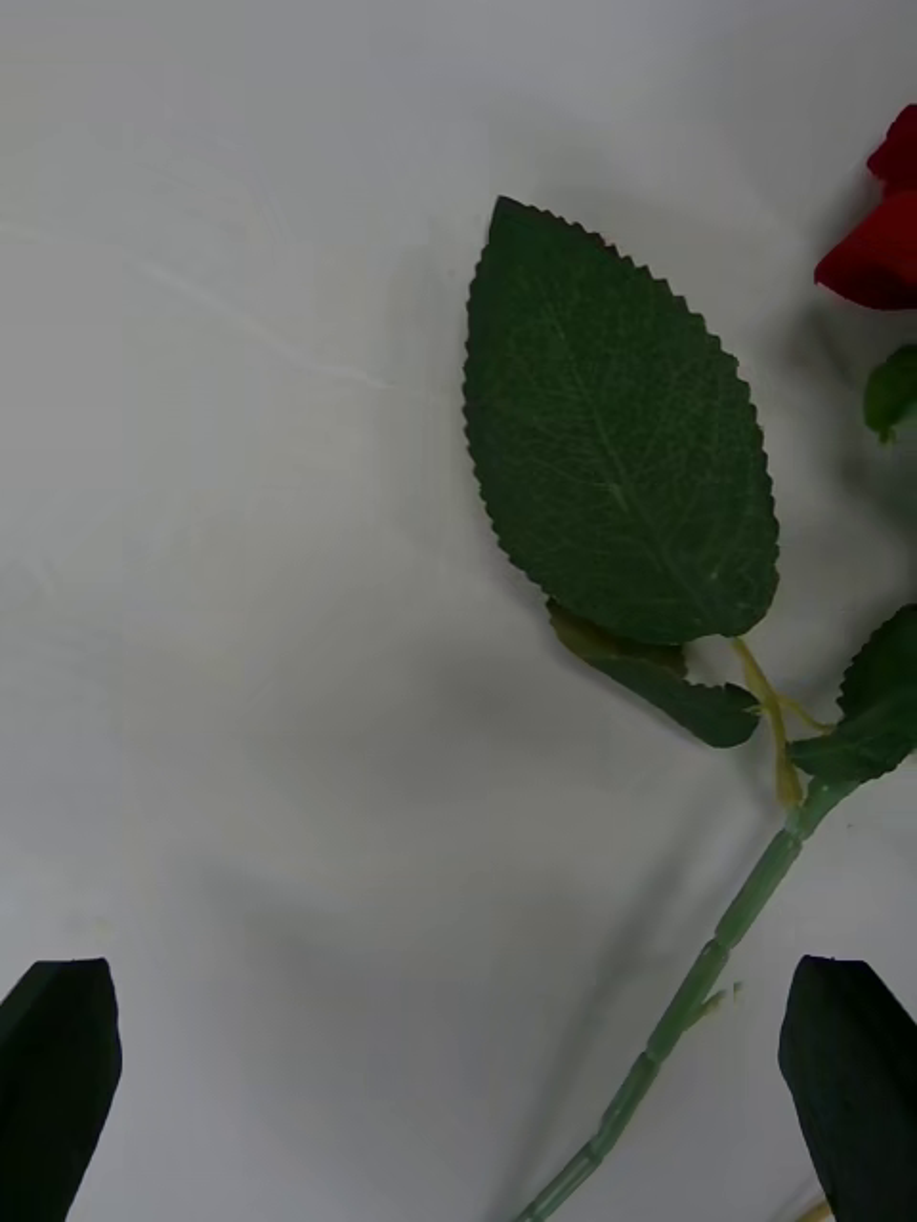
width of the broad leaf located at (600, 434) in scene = 4.1 cm.
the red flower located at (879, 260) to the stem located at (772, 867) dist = 11.9 cm.
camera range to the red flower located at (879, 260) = 10.7 cm.
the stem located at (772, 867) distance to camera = 16.0 cm.
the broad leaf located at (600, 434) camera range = 10.8 cm.
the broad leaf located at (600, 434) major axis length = 6.2 cm.
